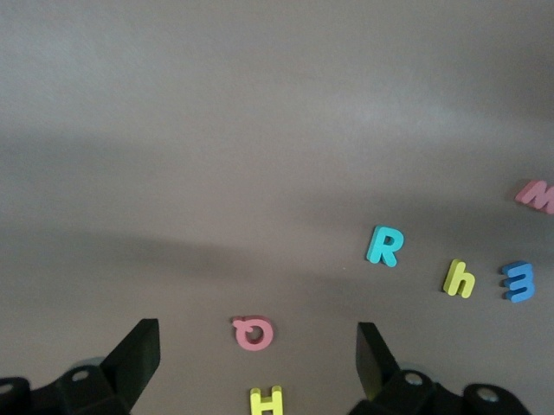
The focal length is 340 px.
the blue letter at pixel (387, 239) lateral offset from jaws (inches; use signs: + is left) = -4.1
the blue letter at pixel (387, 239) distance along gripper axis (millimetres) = 136
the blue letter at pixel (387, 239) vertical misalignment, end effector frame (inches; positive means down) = -1.0
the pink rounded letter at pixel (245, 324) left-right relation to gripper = left
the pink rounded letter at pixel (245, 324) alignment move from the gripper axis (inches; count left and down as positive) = 0.8, 2.0
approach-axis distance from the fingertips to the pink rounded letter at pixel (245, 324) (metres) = 0.128
